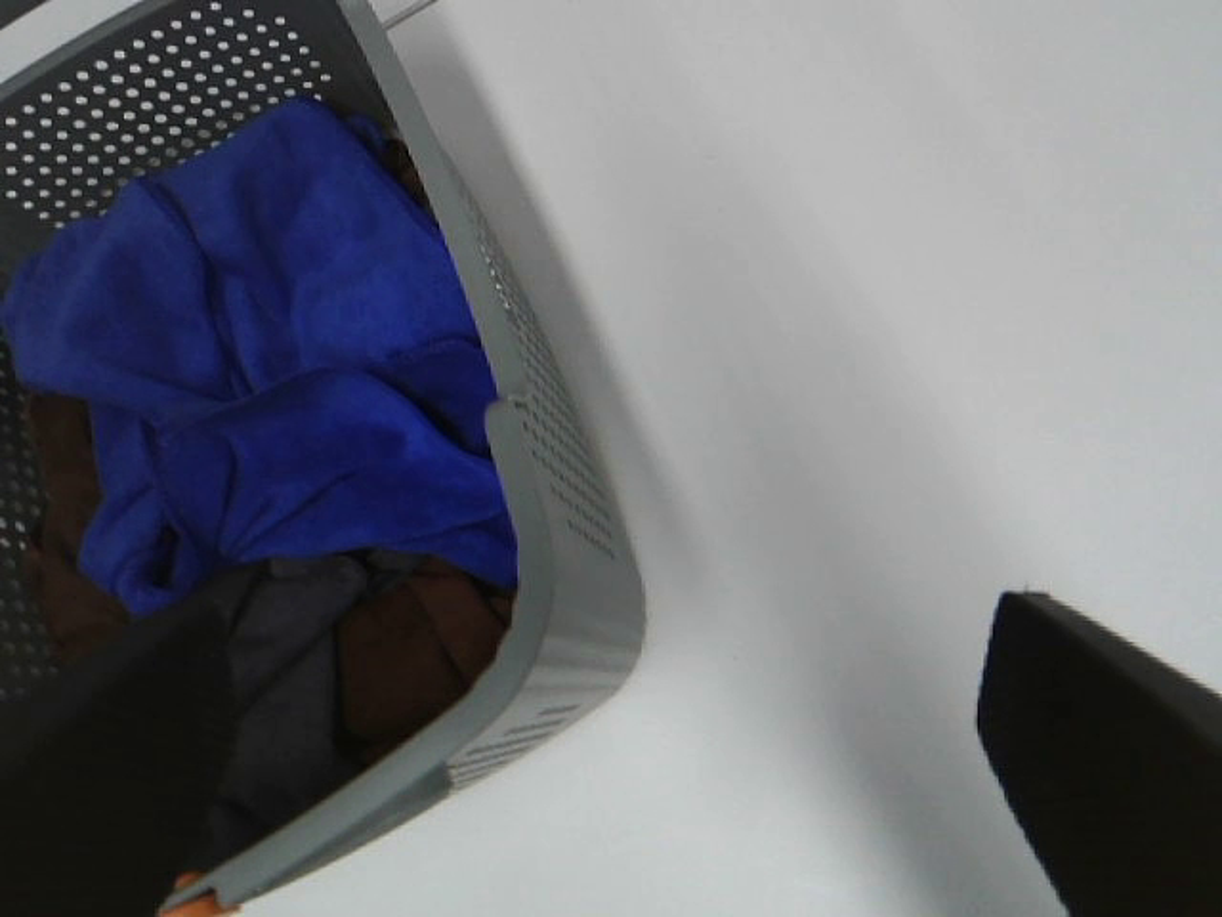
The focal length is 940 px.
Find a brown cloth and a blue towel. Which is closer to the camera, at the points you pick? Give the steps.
Brown cloth: at (417, 644), depth ≈ 39.9 cm
Blue towel: at (260, 329), depth ≈ 44.5 cm
Depths: 39.9 < 44.5
Closer to the camera: brown cloth
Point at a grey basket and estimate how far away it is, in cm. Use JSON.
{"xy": [163, 81], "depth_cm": 47.1}
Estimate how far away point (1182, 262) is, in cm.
41.5
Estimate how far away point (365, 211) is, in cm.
46.5
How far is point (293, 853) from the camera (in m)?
0.240
